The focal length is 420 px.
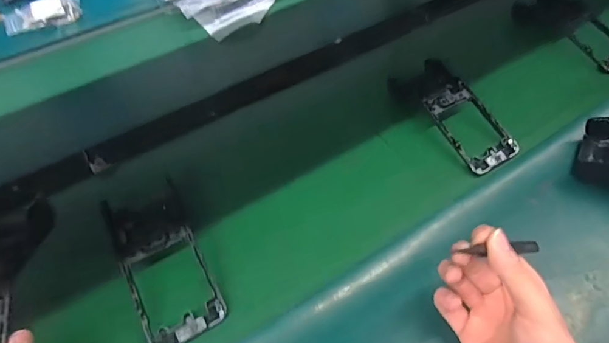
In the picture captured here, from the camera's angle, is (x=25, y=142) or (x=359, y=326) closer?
(x=359, y=326)

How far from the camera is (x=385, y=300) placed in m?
0.410

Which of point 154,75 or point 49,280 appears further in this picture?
point 154,75

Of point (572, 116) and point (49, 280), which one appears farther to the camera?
point (572, 116)

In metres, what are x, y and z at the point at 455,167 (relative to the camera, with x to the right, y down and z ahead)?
(0.183, -0.006, 0.498)

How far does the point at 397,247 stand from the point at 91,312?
0.291 m

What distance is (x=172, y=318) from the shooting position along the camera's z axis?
422mm

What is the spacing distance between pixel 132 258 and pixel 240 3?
1.736 ft

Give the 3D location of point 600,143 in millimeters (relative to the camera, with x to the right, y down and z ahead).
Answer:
(352, -33, 476)

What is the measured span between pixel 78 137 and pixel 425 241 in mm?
721

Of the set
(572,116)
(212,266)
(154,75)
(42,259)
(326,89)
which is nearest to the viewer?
(42,259)

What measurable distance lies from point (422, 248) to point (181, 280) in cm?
23.9

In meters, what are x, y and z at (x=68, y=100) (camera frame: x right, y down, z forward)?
(-0.442, -0.138, 0.827)

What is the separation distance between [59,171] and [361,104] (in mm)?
403

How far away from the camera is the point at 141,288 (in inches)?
16.98

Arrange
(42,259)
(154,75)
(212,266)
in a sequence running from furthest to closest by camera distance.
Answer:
(154,75), (212,266), (42,259)

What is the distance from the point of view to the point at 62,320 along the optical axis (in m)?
0.402

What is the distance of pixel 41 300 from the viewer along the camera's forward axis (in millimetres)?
393

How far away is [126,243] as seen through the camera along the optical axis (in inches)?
17.95

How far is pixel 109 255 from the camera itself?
43.6 cm

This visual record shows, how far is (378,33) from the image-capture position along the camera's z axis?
67.9 centimetres

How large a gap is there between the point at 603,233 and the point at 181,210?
0.445 metres

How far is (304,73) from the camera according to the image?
68.0 centimetres
